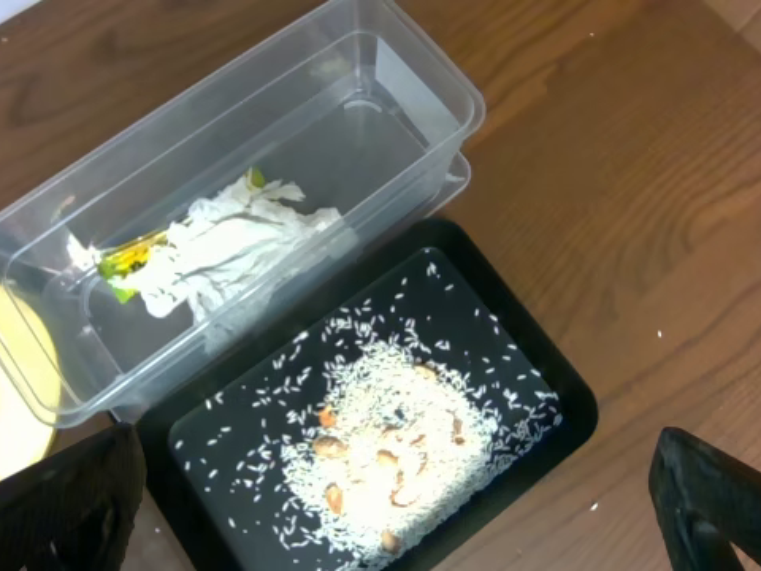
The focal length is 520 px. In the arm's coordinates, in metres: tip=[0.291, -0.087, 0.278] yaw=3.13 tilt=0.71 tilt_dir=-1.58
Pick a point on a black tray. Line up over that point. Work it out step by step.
Black tray: pixel (221, 546)
Going straight down, the gripper lands at: (391, 443)
Offset right in the picture: about -0.117 m
Offset up in the picture: about -0.069 m
Picture right, in the arm's axes = (cos(yaw), sin(yaw)) = (cos(3.13), sin(3.13)) = (-1.000, 0.012)
Picture up, in the arm's axes = (-sin(yaw), cos(yaw)) = (-0.012, -1.000)
Move = offset right * picture right + offset up * picture up = -0.117 * (-1.000, 0.012) + (-0.069) * (-0.012, -1.000) = (0.118, 0.068) m
Goal = tip + move = (0.291, -0.087) + (0.118, 0.068) = (0.409, -0.019) m
Length of the move = sqrt(0.118^2 + 0.068^2) = 0.136 m
Lined up to begin with (within 0.02 m)? 0.136 >= 0.02, so no
